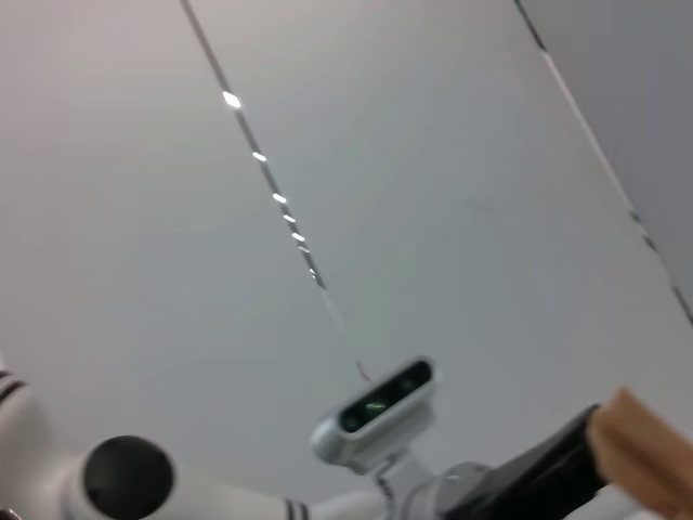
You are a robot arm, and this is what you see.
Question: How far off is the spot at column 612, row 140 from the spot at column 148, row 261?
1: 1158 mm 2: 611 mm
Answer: 2: 611 mm

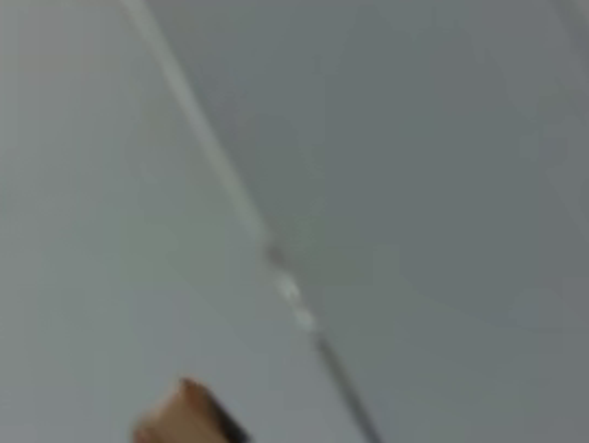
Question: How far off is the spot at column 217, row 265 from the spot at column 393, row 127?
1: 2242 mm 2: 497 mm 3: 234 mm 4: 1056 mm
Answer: 3: 234 mm

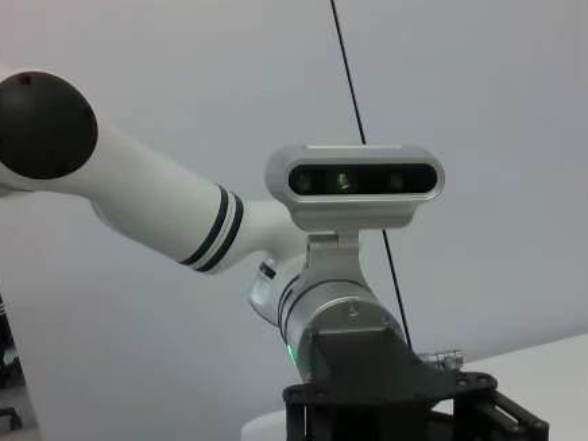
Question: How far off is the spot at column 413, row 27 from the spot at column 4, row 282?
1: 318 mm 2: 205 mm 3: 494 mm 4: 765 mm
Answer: 3: 494 mm

